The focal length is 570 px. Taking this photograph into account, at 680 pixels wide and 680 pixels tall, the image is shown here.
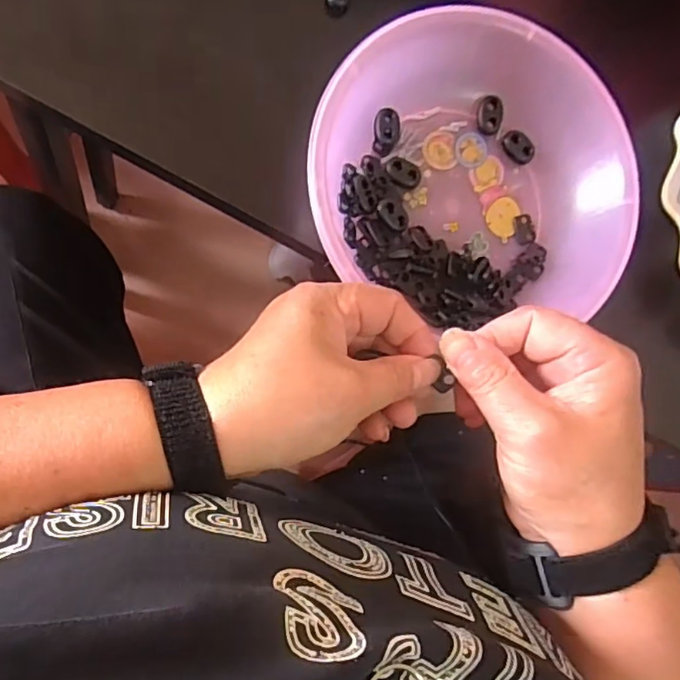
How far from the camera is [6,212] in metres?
0.489

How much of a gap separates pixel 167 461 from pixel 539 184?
0.980 feet

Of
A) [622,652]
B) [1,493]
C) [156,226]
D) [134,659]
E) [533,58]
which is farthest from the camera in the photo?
[156,226]

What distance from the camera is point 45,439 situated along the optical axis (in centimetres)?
20.6

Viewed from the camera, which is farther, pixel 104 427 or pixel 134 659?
pixel 104 427

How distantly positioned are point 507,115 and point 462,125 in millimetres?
28

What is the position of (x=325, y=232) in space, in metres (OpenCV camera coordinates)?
(-0.011, -0.054, 0.322)

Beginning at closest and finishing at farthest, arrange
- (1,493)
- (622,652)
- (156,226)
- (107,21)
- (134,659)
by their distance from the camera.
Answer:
(134,659) < (1,493) < (622,652) < (107,21) < (156,226)

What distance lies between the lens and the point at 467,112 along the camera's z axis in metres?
0.399

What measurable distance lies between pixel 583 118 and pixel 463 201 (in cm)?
8.0

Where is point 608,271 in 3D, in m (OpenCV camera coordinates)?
(0.151, -0.034, 0.375)

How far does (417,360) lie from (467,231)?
0.133 meters

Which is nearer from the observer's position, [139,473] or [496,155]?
[139,473]

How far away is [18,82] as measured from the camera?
1.019ft

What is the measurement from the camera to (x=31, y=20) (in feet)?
1.068

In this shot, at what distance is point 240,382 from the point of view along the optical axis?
0.233 metres

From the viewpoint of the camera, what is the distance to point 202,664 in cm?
14.0

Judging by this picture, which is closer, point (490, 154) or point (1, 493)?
point (1, 493)

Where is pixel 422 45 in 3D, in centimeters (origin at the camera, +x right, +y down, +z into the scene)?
(4.2, -16.2, 37.1)

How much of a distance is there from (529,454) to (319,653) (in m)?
0.134

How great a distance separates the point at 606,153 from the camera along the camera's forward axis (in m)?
0.393

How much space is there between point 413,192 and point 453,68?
7.3cm

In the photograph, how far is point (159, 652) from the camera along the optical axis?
13.6 cm
